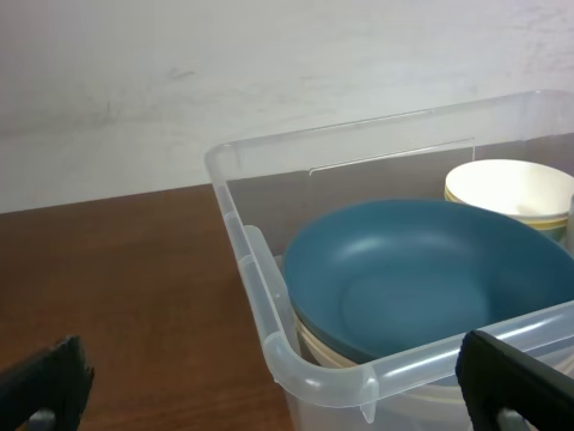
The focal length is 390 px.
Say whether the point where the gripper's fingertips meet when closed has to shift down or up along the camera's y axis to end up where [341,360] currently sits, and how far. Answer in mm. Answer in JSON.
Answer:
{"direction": "down", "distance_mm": 50}

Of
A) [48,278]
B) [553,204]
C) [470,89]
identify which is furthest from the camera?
[470,89]

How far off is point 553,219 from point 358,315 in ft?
0.616

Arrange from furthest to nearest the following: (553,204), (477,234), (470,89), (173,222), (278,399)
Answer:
(470,89) → (173,222) → (553,204) → (477,234) → (278,399)

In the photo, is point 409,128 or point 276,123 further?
point 276,123

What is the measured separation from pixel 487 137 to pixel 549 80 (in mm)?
330

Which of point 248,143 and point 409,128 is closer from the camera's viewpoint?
point 248,143

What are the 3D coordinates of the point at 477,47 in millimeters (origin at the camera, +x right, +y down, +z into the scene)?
(288, -254, 591)

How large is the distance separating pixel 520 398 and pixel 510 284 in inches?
10.48

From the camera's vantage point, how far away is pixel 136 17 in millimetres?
501

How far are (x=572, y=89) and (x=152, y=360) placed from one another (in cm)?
74.8

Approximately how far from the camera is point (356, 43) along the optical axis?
56.1cm

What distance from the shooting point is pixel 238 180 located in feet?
1.224

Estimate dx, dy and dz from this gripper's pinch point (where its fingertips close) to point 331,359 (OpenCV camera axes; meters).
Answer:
(0.030, 0.051, 0.135)

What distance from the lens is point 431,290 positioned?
12.68 inches

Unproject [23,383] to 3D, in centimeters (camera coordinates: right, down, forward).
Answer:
(-4.9, 3.1, 7.0)

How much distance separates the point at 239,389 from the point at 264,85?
42.6cm

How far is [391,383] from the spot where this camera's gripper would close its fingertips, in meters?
0.062

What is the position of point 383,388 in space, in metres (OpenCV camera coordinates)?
(0.034, 0.061, 0.136)

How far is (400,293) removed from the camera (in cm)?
32.2

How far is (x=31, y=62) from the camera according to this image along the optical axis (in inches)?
19.89

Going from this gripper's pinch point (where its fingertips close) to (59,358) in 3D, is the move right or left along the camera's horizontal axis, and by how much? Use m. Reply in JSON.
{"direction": "left", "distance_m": 0.046}

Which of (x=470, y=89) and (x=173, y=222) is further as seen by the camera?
(x=470, y=89)

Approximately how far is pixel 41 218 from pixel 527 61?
782 mm

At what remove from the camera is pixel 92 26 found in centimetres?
49.8

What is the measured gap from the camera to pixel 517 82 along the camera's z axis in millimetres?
627

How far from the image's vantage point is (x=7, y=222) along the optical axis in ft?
1.821
